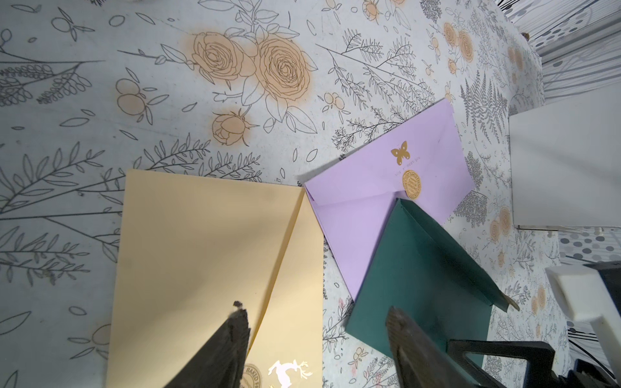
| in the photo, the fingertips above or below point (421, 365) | above |
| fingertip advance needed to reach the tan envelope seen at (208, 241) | 3.2 cm |
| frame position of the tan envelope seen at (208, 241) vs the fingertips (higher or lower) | higher |
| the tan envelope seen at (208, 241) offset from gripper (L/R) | 5.7 cm to the left |
